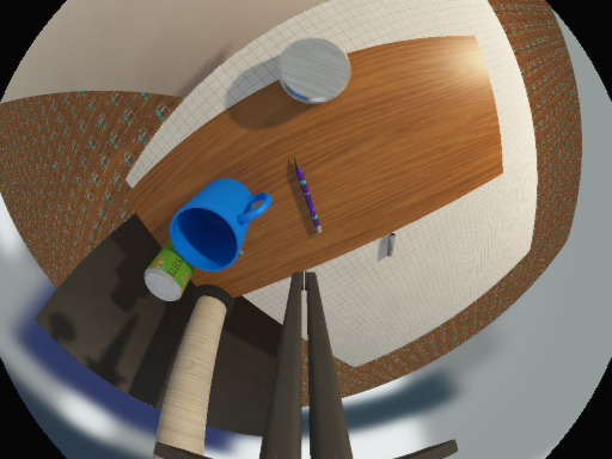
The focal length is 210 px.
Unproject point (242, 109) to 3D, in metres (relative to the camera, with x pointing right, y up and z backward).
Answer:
(-0.083, 0.155, -0.226)

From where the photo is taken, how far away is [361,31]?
0.178 metres

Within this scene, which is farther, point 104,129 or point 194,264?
point 104,129

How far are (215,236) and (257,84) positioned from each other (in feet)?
0.717

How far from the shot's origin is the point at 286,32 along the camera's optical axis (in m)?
0.178

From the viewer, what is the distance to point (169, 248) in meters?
0.216

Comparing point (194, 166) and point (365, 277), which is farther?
point (365, 277)

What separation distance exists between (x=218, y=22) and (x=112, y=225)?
1.669m

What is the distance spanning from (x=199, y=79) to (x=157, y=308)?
848 millimetres

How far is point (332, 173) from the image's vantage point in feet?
0.915

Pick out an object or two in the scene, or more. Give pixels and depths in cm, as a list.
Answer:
- battery [391, 244]: 33.3 cm
- can [167, 274]: 18.6 cm
- pencil [307, 196]: 28.5 cm
- mug [210, 232]: 28.2 cm

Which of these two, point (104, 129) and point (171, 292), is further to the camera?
point (104, 129)

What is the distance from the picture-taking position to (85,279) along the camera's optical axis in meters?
0.274

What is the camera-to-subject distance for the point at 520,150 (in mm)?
257

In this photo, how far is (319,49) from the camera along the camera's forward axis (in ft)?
0.551

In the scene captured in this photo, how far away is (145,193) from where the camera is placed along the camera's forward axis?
26.5cm

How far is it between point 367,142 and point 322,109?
77 mm

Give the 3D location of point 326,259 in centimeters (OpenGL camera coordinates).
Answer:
(3.6, -5.3, -35.1)
